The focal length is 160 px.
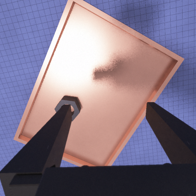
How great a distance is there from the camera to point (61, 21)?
23.8 centimetres

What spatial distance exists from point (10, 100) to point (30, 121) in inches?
2.07

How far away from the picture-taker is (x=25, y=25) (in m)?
0.253

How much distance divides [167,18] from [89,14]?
12.0 cm

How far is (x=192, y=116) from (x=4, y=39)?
0.361 metres

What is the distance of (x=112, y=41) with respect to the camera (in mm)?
258

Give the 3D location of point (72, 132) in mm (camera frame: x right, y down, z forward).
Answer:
(-50, 68, 316)

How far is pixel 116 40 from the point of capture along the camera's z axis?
257 millimetres

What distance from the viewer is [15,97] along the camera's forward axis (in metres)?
0.294

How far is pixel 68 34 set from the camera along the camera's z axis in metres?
0.255

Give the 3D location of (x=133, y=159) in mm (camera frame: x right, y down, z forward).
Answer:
(76, 129, 340)

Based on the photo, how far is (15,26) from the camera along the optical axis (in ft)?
0.833

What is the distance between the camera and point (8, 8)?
0.805 feet

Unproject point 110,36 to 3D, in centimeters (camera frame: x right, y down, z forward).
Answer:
(1.9, -9.8, 25.5)

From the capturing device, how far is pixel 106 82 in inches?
11.06

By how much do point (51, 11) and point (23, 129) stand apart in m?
0.220
